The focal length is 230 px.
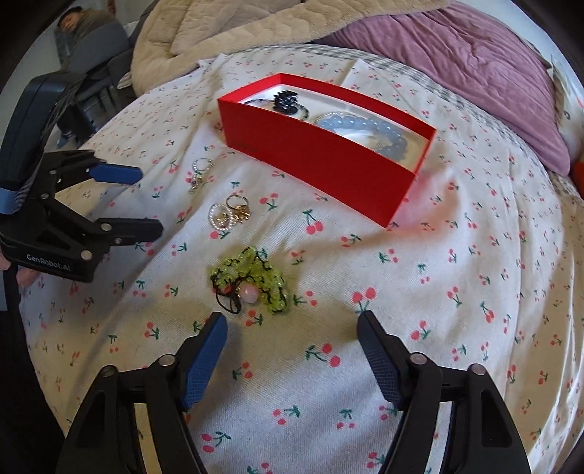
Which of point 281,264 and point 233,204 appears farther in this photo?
point 233,204

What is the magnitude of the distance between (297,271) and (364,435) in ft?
0.34

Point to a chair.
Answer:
[102, 50]

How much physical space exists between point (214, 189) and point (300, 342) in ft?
0.44

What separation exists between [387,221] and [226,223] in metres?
0.12

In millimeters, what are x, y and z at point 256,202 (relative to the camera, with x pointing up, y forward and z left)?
(40, 162, 27)

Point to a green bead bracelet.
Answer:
[252,280]

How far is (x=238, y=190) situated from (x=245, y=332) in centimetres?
10.7

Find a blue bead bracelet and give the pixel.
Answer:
(376,127)

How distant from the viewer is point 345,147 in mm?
129

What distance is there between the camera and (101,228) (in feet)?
0.33

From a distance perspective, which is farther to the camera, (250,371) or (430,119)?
(430,119)

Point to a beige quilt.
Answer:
(218, 28)

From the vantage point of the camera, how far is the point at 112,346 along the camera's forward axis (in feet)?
0.35

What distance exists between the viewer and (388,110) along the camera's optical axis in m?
0.16

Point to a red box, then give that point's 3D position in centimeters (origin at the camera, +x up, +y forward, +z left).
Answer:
[321,164], at (6.6, 15.2, -2.1)

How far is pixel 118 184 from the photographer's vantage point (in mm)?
178

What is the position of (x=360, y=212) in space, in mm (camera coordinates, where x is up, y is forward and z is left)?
(33, 163, -51)

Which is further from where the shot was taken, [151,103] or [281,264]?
[151,103]

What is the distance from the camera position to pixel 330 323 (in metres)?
0.12

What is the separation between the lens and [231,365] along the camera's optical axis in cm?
10.7

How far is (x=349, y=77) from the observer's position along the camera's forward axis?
10.10 inches

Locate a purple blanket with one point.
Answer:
(474, 65)
